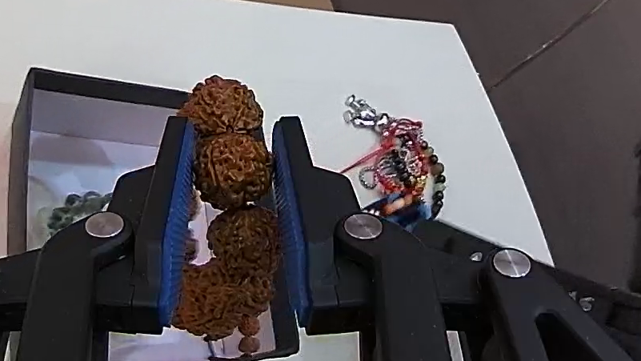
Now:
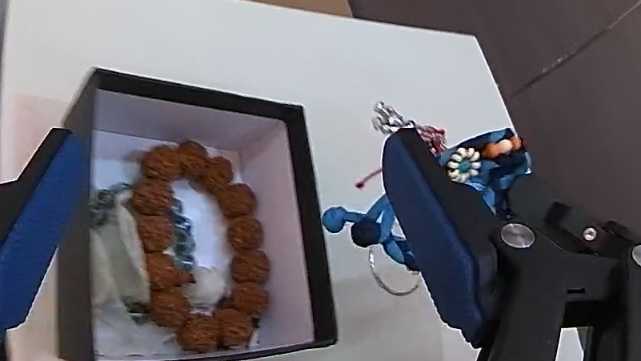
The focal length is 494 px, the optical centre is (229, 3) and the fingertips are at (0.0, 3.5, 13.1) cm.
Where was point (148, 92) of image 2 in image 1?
[89, 91]
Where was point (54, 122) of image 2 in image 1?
[4, 125]
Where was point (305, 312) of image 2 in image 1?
[266, 319]
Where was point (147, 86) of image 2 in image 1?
[89, 85]
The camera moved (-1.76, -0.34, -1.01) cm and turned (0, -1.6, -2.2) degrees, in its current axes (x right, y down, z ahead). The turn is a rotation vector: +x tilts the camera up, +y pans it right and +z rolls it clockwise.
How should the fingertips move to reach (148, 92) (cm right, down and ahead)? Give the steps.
In image 1: (89, 91)
Lens distortion: small
Without the rotation = (89, 91) rotated by (0, 1.6, 2.2) degrees = (101, 85)
Shift in x = 101 - 148 = -47 px
Pixels from centre = 101 - 229 = -128 px
Depth = (focal length × move right - pixels from centre × move ahead) / shift = (494 × (-1.76) - (-128) × (-1.01)) / (-47) = (-869.44 - 129.28) / (-47) = -998.72 / (-47) = 21.2 cm
Right of the camera = (x - centre x) × depth / focal length = (148 - 229) × 21.2 / 494 = -3.5 cm
Down from the camera = (y - centre y) × depth / focal length = (92 - 3) × 21.2 / 494 = 3.8 cm
Offset = (right, down, depth) - fingertips = (-3.5, 3.8, 21.2) - (0.0, 3.5, 13.1) = (-3.5, 0.3, 8.1) cm
Is that point where the fingertips would close? no
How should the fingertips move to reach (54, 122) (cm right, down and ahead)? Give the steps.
In image 1: (4, 125)
Lens distortion: too large to triangulate
Estimated depth ≈ 22.8 cm
Right of the camera ≈ -8.7 cm
Down from the camera ≈ 5.8 cm
Offset = (right, down, depth) - fingertips = (-8.7, 5.8, 22.8) - (0.0, 3.5, 13.1) = (-8.7, 2.3, 9.7) cm
Is that point where the fingertips would close? no
